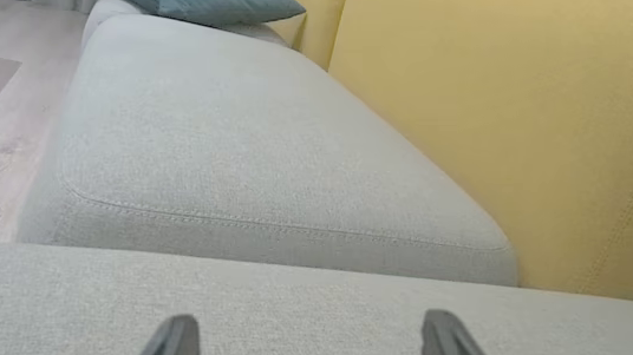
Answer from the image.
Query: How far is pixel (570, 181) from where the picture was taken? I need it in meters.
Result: About 0.706 meters from the camera.
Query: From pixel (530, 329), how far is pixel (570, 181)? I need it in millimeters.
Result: 354 millimeters
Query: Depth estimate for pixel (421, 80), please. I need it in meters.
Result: 1.121 meters or so.
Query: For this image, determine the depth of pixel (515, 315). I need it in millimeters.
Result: It's roughly 425 millimeters from the lens.
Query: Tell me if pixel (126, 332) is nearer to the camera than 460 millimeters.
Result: Yes.
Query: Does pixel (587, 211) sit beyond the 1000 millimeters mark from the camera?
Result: No.
